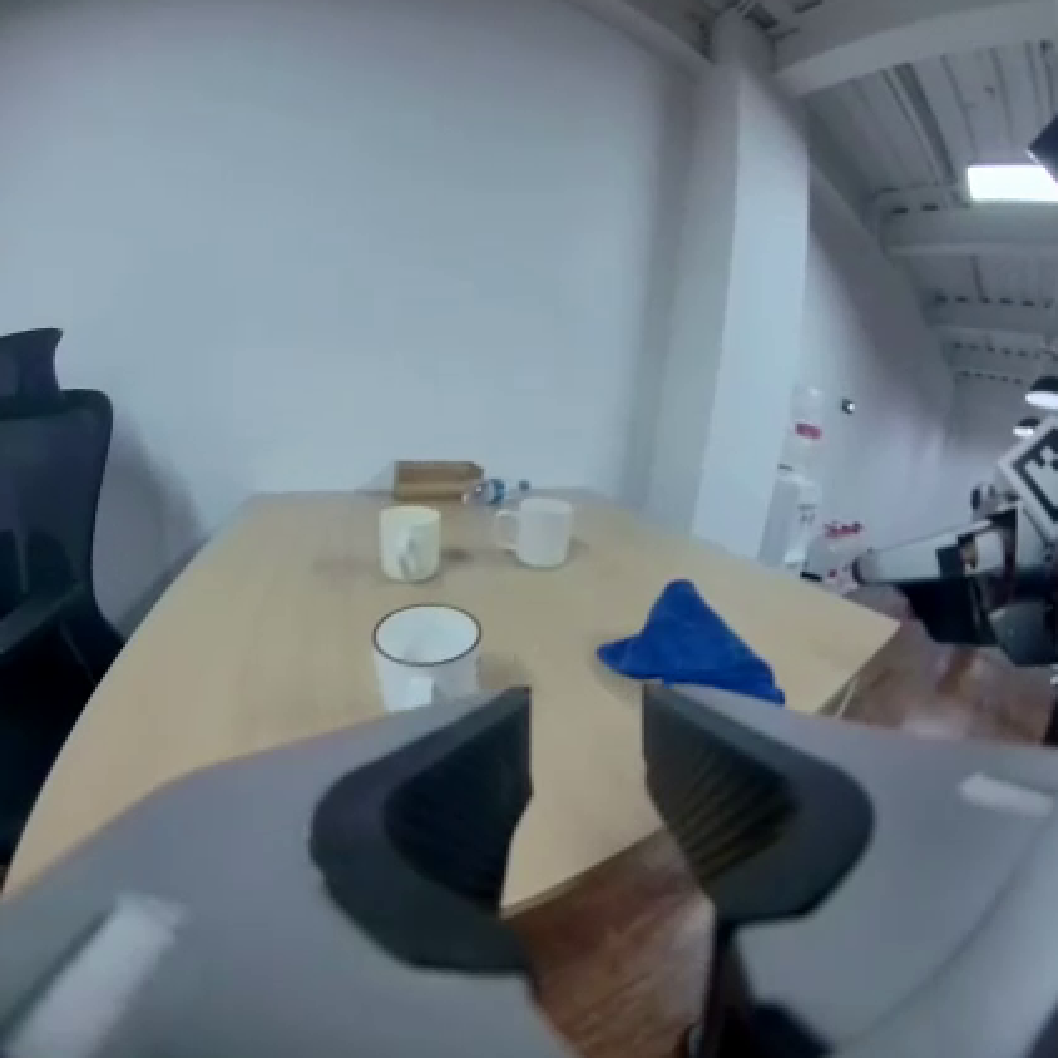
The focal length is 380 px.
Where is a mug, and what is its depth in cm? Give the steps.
Position in the image: (535, 530)
Edge pixels: (494, 527), (571, 535)
Size in pixels = √((571 − 494)² + (535 − 527)²) = 77 px
Real size ≈ 13.2 cm
Depth = focal length × real size / size in pixels = 380 × 13.2 / 77 = 65.1 cm
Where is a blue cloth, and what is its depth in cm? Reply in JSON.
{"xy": [685, 645], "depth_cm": 36.2}
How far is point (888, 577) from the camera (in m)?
0.224
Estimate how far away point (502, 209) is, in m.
0.909
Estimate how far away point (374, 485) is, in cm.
96.1
